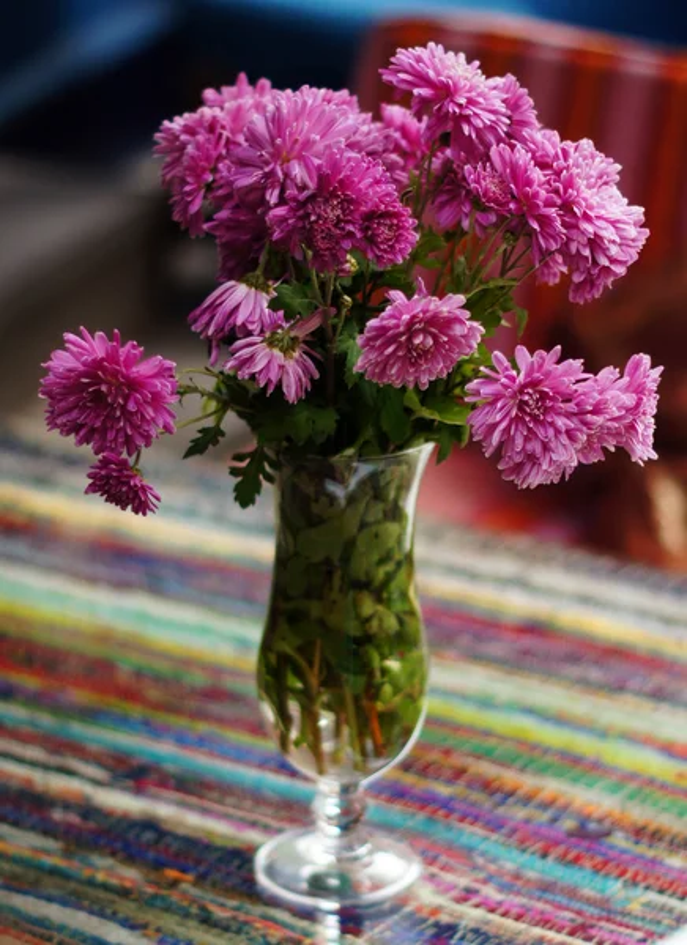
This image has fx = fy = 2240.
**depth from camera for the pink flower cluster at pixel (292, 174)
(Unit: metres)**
Approx. 0.916 metres.

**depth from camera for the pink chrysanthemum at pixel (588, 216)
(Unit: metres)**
Approx. 0.938 metres.

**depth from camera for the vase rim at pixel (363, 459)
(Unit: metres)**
Approx. 0.996 metres.

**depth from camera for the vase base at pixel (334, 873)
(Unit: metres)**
Approx. 1.082 metres.

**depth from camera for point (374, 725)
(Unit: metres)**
Approx. 1.045 metres.

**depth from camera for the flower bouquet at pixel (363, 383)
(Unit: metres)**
Approx. 0.973 metres.

